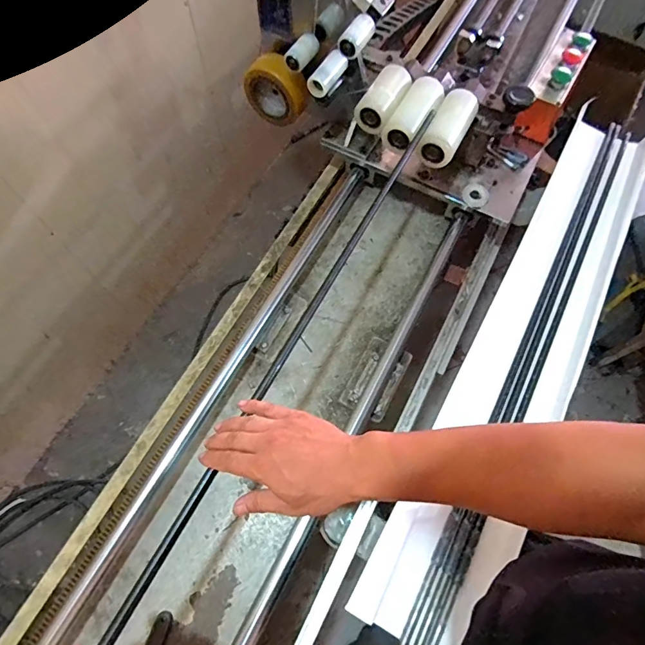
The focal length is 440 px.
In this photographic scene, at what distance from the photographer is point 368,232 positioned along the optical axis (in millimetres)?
910

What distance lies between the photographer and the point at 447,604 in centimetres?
56.4

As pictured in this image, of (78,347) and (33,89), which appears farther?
(78,347)

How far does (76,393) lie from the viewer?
1343 millimetres

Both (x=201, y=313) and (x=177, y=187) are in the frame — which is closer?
(x=177, y=187)

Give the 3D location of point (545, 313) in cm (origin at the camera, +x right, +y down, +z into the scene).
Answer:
(37.0, -1.5, 72.2)

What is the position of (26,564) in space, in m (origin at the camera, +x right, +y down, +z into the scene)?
(-0.832, 0.678, 1.224)

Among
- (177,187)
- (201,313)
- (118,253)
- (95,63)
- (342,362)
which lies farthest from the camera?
(201,313)

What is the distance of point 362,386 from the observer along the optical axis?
748 millimetres

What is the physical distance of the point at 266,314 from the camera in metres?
0.80

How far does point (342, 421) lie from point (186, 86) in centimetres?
99.9

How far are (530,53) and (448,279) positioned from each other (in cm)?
70.2

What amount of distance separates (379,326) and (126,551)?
1.829 ft

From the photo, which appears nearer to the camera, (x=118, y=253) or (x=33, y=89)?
(x=33, y=89)

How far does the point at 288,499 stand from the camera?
414 mm

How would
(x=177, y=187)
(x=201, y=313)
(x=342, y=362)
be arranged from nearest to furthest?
(x=342, y=362), (x=177, y=187), (x=201, y=313)

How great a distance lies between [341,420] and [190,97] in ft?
3.28

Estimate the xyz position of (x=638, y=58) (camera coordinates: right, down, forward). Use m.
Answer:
(1.076, -0.898, 1.486)

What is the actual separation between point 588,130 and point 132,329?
1343mm

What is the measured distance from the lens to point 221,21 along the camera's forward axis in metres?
1.14

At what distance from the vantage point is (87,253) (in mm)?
1115

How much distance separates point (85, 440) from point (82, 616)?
82.6 centimetres

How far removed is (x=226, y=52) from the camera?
1.23 m
